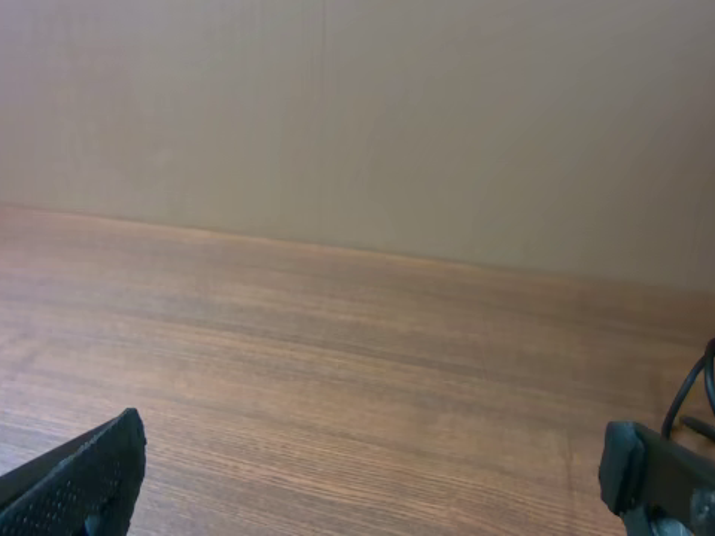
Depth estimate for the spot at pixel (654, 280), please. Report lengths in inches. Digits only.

22.7

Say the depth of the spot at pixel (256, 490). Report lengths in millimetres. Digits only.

306

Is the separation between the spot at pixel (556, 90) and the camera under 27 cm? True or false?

False

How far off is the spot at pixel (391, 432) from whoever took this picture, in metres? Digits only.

0.352

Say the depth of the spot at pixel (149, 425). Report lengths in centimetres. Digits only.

35.6

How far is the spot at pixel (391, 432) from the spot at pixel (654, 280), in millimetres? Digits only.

423

